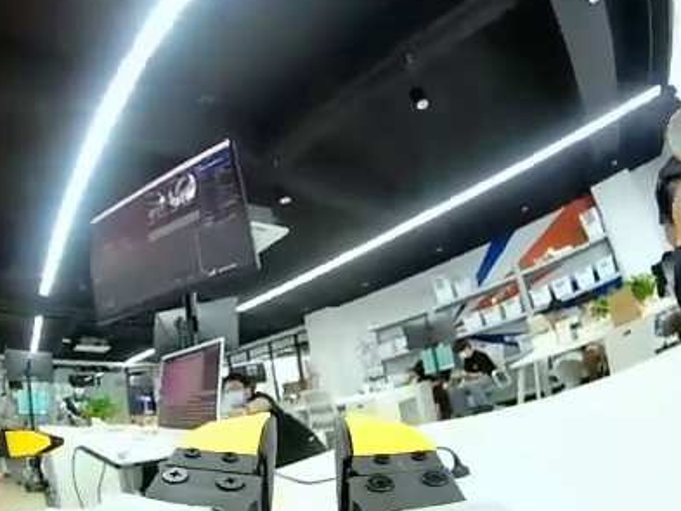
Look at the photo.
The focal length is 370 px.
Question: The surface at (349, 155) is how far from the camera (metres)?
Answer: 3.37 m, roughly.

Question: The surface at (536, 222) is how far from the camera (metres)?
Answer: 5.01 m, roughly.

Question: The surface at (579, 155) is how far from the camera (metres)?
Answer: 3.98 m, roughly.

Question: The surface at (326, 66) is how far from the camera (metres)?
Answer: 2.44 m, roughly.

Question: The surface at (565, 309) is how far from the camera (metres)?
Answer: 4.26 m, roughly.

